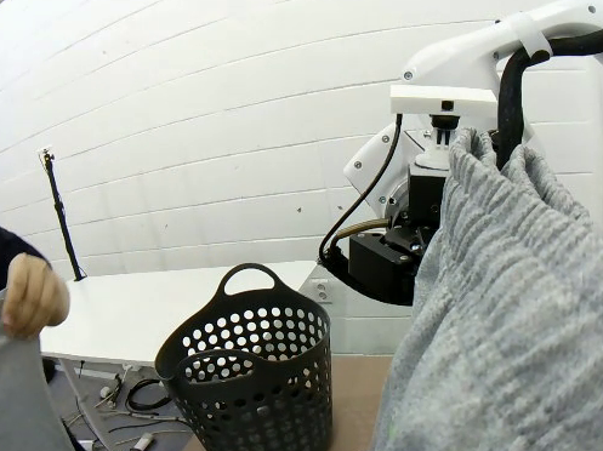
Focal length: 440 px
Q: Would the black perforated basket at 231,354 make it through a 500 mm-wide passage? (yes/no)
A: Yes.
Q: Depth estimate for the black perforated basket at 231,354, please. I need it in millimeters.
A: 641
